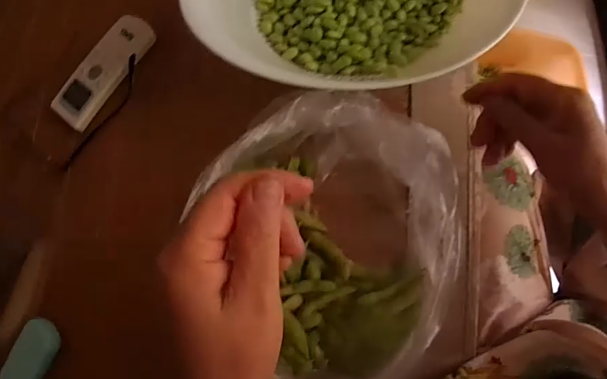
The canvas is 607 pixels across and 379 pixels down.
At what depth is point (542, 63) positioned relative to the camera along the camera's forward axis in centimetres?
73.8

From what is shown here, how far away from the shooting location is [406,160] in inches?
13.59

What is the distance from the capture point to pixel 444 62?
1.048ft

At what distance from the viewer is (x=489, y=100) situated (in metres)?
0.275

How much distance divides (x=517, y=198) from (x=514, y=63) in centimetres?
55.1

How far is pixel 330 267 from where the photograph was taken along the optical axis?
1.094 ft

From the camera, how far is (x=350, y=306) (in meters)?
0.335

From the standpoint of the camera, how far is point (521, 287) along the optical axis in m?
0.376

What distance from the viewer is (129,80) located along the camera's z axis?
0.384 m

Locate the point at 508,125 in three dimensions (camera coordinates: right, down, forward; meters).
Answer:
(0.138, -0.050, 0.268)

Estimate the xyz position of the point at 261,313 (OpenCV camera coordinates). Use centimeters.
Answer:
(-2.0, 5.6, 18.7)

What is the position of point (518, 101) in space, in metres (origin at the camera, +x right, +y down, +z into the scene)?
(0.139, -0.066, 0.254)

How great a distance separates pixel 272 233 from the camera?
0.638 feet
